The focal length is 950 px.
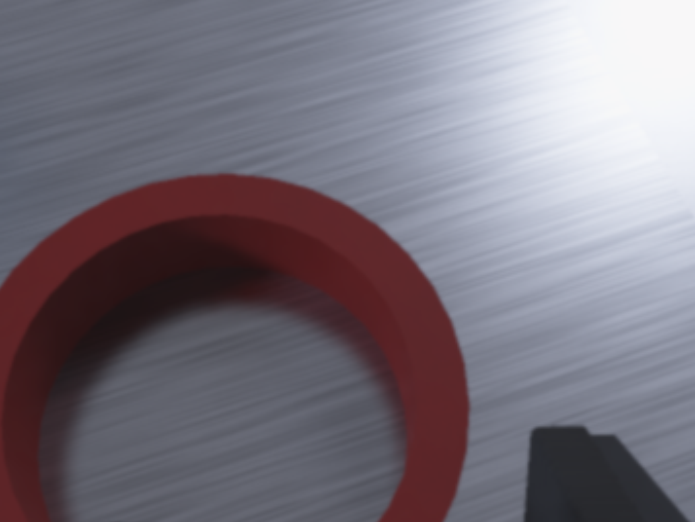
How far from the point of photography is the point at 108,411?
196 millimetres

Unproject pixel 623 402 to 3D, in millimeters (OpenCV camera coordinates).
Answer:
(57, 29, 199)

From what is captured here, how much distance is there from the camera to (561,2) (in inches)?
9.67

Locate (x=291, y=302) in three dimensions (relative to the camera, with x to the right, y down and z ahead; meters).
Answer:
(-0.012, 0.009, 0.207)

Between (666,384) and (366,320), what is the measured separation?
0.210 feet

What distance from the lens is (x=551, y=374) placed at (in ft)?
0.660

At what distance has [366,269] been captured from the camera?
0.606 ft

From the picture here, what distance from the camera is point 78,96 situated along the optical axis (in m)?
0.231

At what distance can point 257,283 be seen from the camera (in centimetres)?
20.9

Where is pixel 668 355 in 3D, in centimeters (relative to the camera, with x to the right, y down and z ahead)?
(6.8, 2.0, 20.3)

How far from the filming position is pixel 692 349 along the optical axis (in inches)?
8.03

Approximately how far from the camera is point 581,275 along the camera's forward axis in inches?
8.32

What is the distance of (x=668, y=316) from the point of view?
20.7 cm
